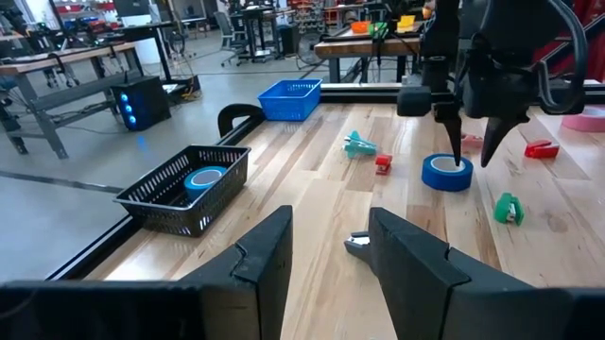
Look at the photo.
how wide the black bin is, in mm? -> I'd estimate 165 mm.
